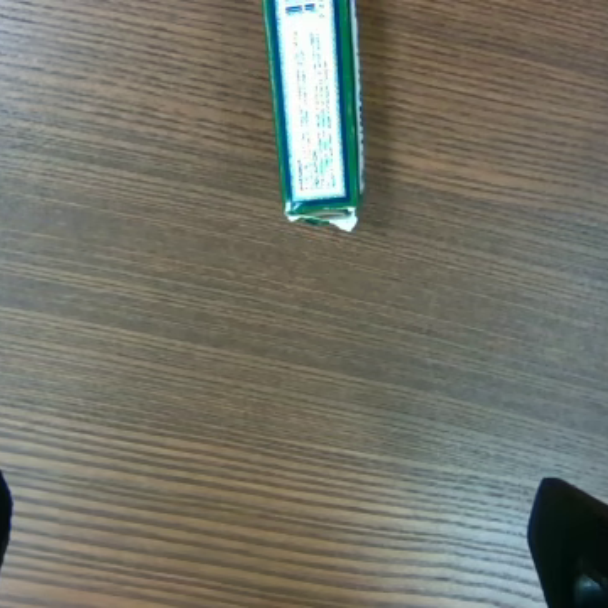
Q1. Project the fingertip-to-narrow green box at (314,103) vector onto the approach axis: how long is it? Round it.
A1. 11 centimeters along the approach axis.

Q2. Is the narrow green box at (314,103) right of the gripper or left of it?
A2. Right, I think.

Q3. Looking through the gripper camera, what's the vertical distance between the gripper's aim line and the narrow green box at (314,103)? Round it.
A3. The narrow green box at (314,103) is 6 centimeters up.

